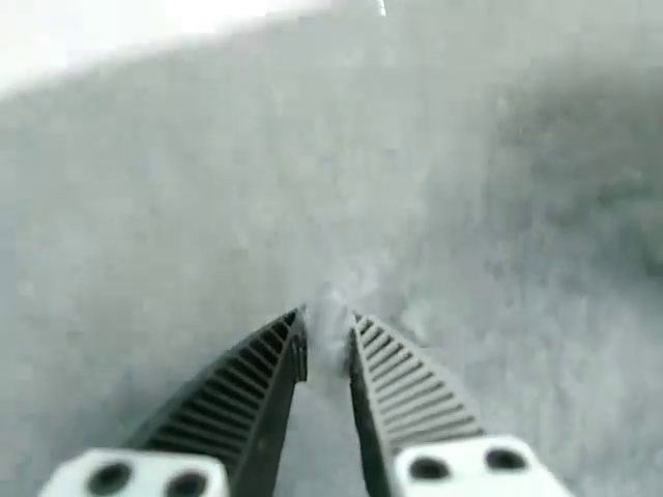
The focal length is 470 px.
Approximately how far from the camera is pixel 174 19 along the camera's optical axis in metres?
0.404

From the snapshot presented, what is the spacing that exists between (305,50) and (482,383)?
0.911ft

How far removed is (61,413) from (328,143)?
19.9 cm

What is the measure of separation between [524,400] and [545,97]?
0.176 m

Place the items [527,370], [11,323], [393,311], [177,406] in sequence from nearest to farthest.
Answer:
[177,406] < [527,370] < [393,311] < [11,323]

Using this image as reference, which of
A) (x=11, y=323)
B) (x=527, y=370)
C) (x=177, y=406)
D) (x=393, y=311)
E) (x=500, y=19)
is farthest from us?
(x=500, y=19)

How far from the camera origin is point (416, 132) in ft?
0.898

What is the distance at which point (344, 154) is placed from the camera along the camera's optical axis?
277 mm

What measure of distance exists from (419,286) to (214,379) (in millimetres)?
131

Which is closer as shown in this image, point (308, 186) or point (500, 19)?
point (308, 186)

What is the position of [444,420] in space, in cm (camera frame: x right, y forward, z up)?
(2.1, 8.5, -3.2)

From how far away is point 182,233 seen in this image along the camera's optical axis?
0.269 meters

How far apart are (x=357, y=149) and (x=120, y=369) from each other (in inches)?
6.78

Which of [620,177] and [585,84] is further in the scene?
[585,84]

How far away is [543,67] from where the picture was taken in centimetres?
28.2

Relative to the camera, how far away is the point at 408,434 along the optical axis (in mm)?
83

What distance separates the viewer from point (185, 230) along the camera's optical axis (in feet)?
0.886

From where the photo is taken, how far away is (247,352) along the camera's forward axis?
112 millimetres

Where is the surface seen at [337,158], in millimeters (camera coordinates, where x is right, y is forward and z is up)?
(3, 276, 52)

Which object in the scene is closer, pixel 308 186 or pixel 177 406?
pixel 177 406

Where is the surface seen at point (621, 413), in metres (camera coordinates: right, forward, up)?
(0.102, 0.166, -0.059)

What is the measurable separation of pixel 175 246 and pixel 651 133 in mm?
256

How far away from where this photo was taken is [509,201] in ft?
0.753
